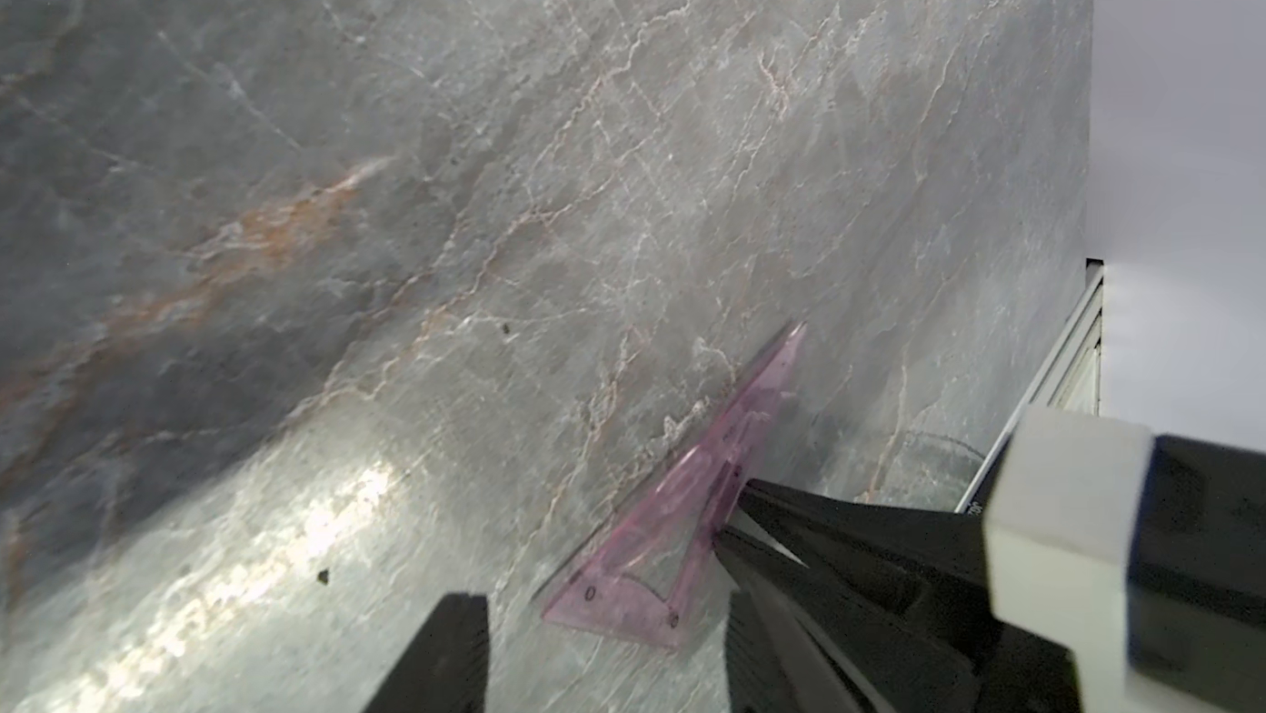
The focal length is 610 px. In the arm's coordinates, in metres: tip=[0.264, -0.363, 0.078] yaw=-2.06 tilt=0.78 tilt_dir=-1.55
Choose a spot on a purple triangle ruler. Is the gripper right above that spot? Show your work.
Purple triangle ruler: at (599, 600)
Where the gripper would land: (429, 491)
Gap right in the image ~ 0.051 m
Gap up in the image ~ -0.047 m
Image right, in the arm's axes = (cos(yaw), sin(yaw)) = (cos(-2.06), sin(-2.06)) = (-0.470, -0.883)
Image up, in the arm's axes = (-sin(yaw), cos(yaw)) = (0.883, -0.470)
Move = gap right * image right + gap up * image up = 0.051 * (-0.470, -0.883) + (-0.047) * (0.883, -0.470) = (-0.065, -0.023) m
Target = tip + move = (0.264, -0.363) + (-0.065, -0.023) = (0.199, -0.386) m
Length of the move = sqrt((-0.065)**2 + (-0.023)**2) = 0.069 m
Lined up (within 0.02 m)? 0.069 >= 0.02, so no
